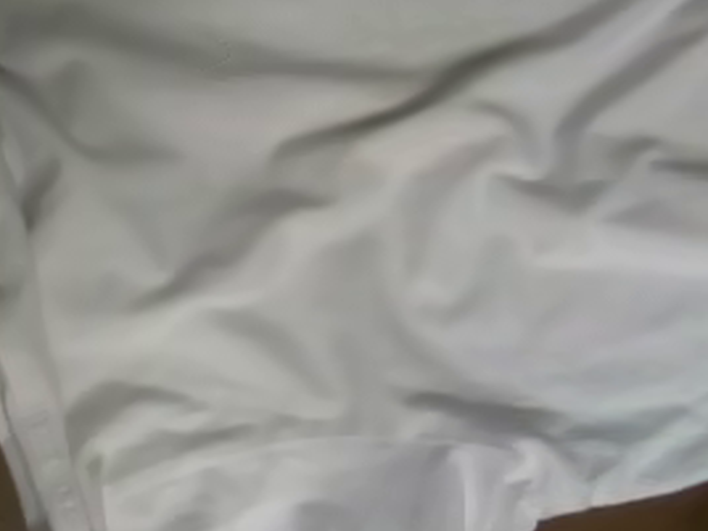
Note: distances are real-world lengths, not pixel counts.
Length of the straight line joining pixel (505, 482) and pixel (1, 88)?
Answer: around 239 mm
Any idea how far pixel (120, 54) is from pixel (659, 379)?
Answer: around 243 mm
how far away is pixel (505, 482) from the camera in this shot
Answer: around 345 mm
Identify the one closer to the camera: pixel (685, 40) or pixel (1, 88).
Answer: pixel (1, 88)
What distance is pixel (672, 527) from the camera at?
Answer: around 367 mm
